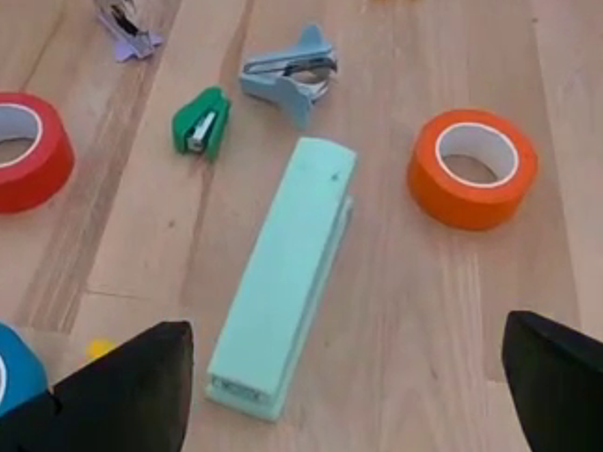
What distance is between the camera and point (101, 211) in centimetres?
30.3

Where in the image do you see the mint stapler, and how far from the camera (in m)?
(285, 276), 0.238 m

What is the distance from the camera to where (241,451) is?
9.61 inches

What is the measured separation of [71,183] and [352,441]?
0.190 metres

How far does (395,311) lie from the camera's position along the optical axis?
283 mm

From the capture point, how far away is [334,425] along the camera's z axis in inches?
9.93

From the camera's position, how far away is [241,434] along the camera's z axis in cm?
24.8

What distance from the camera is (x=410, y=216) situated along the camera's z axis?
31.4cm

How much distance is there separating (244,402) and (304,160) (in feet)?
0.345

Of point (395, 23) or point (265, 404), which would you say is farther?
point (395, 23)

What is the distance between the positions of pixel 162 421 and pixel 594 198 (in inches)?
11.97

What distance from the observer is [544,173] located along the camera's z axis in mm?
335

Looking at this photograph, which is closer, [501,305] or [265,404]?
[265,404]

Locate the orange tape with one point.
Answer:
(473, 170)

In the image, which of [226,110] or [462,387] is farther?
[226,110]

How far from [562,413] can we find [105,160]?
0.922ft

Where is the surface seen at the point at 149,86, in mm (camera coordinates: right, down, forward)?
(-89, -82, 351)

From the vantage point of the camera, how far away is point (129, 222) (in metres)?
0.300

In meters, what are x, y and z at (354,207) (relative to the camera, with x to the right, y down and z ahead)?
(0.027, -0.010, 0.315)
